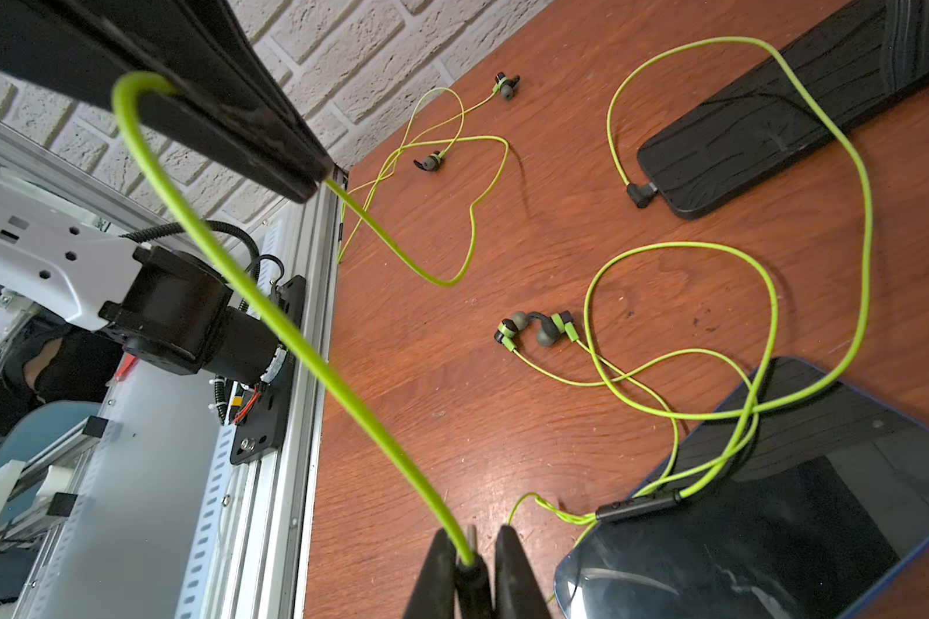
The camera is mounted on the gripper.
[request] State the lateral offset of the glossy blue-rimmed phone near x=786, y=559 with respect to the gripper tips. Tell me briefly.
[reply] That's 108 millimetres to the right.
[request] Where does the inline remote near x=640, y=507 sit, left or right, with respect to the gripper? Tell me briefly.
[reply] Should be right.
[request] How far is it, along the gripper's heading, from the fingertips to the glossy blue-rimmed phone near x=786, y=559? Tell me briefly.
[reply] Around 28 millimetres forward.
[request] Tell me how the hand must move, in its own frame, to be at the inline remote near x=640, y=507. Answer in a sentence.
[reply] You'd move 67 millimetres to the right, 48 millimetres down and 54 millimetres forward.
